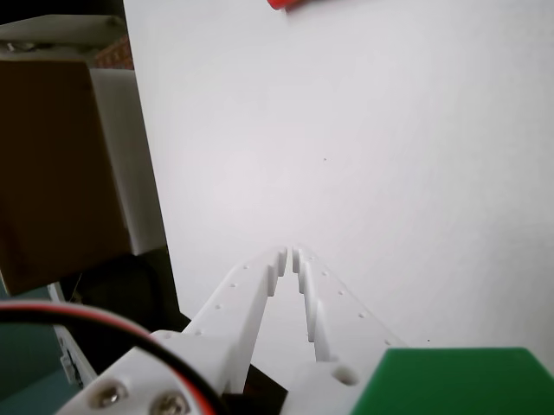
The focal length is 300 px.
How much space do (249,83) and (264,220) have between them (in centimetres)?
14.1

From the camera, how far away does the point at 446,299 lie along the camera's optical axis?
0.706 ft

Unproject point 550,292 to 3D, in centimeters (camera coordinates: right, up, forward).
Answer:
(15.7, -4.7, 16.9)

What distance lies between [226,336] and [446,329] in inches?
8.04

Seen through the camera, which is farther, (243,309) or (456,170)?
(456,170)

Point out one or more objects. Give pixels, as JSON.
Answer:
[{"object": "marker", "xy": [287, 4]}]

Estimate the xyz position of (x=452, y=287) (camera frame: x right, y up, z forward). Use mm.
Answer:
(123, -53, 209)

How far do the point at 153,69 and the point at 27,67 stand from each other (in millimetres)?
412

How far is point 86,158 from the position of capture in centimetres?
69.9

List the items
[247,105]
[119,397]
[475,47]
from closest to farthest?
[119,397], [475,47], [247,105]

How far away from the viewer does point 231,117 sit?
1.049ft

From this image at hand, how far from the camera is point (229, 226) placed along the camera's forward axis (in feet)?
1.263

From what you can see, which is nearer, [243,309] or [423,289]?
[243,309]

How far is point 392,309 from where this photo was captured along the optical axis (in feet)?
0.820

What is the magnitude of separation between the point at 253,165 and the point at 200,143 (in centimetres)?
9.8

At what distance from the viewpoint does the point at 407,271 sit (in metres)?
0.230

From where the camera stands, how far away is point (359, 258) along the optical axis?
25.7 cm

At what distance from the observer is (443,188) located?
7.61 inches
